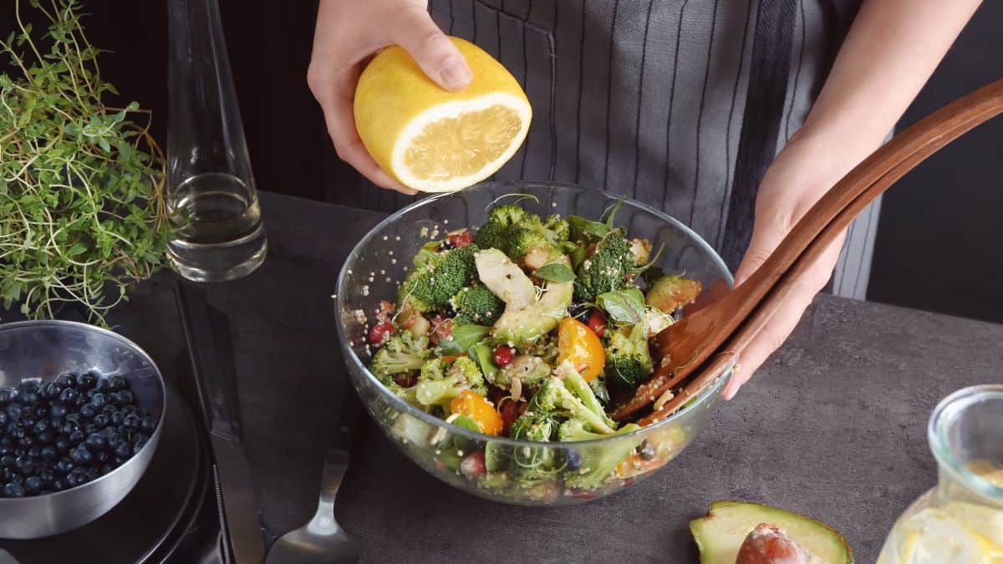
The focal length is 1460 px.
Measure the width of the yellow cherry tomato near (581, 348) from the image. 0.027 m
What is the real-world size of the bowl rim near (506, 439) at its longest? 0.218 m
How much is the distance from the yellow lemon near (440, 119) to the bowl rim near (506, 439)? 0.194 m
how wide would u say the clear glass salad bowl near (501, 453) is 0.207 m
